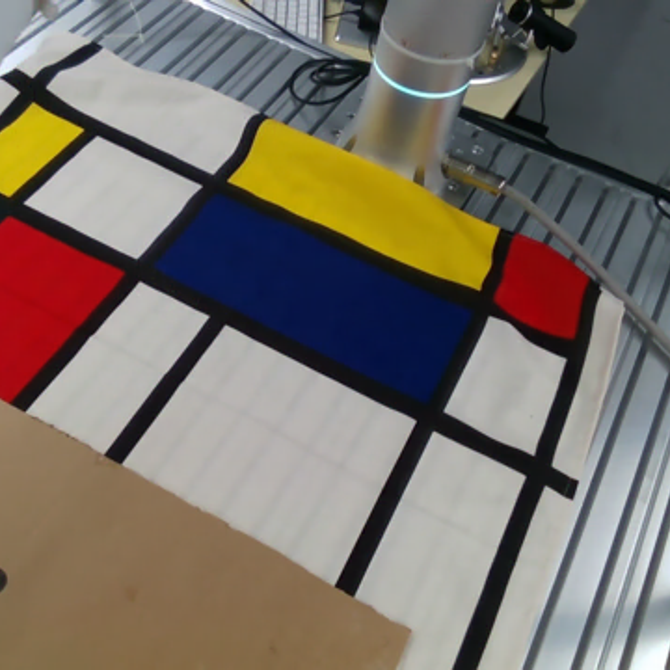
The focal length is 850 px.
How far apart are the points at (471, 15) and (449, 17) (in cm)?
2.5
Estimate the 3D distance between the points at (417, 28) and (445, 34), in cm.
3.2
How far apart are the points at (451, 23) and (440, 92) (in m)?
0.093
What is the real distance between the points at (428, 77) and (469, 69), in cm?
5.4
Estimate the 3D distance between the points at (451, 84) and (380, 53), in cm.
9.5
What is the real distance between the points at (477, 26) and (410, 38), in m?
0.075
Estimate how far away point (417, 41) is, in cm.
96.9
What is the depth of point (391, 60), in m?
1.010
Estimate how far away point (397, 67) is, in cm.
100.8
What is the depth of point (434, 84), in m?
1.006
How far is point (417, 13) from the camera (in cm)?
94.7
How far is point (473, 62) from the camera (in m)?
1.004
